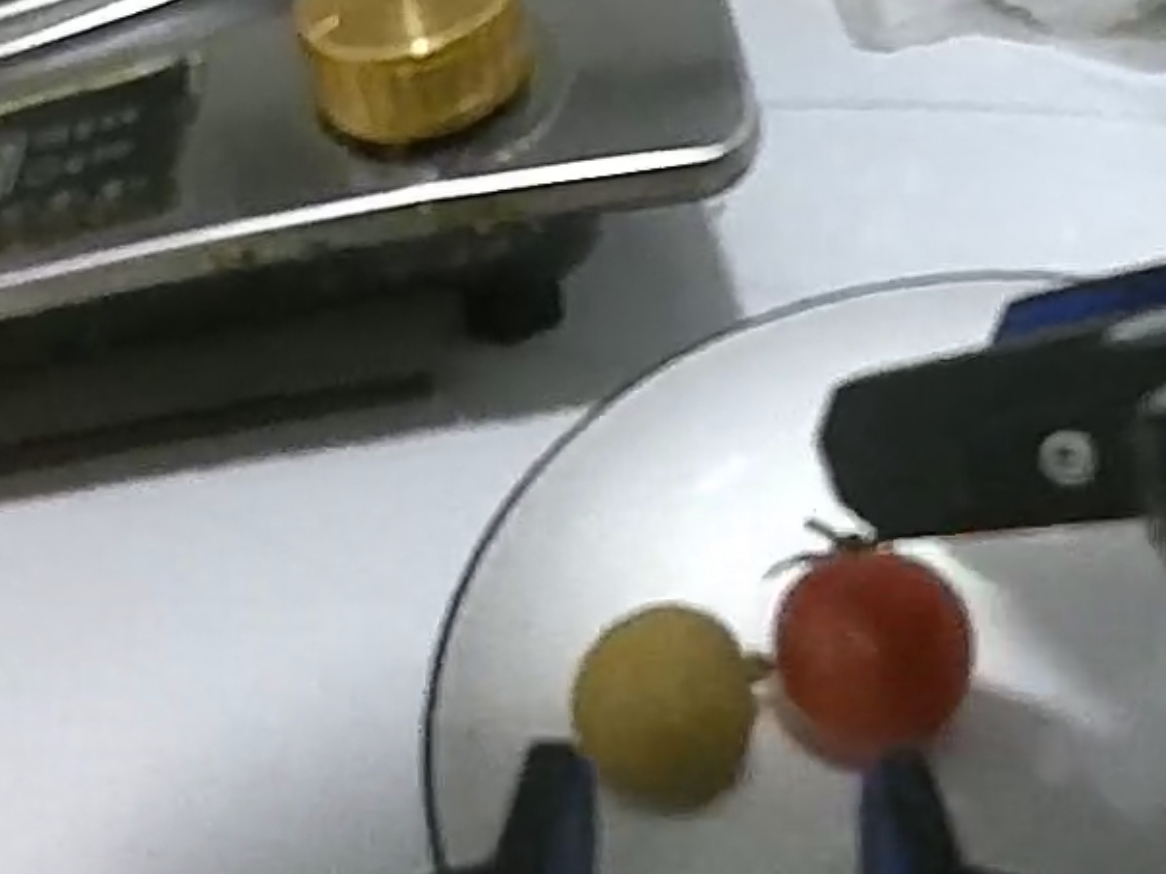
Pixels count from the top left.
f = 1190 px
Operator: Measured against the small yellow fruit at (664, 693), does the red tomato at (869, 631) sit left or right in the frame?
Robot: right
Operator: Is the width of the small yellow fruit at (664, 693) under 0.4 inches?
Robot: no
